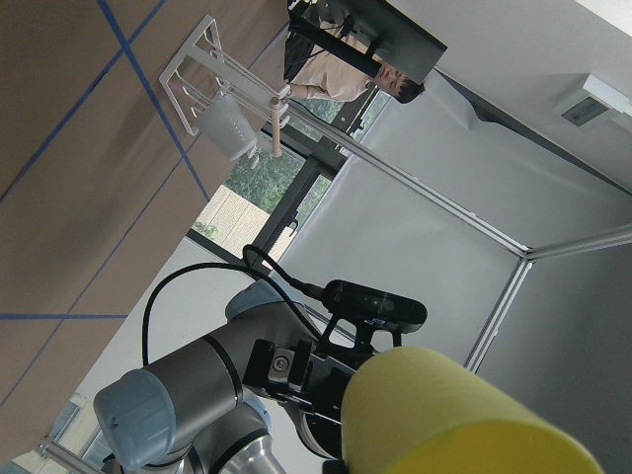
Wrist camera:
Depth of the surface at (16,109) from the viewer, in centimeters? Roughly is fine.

47 cm

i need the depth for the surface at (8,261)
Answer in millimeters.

610 mm

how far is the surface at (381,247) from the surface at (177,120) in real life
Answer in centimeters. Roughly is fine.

204 cm

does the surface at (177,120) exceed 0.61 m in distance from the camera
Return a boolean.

true

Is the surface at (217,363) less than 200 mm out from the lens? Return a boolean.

false

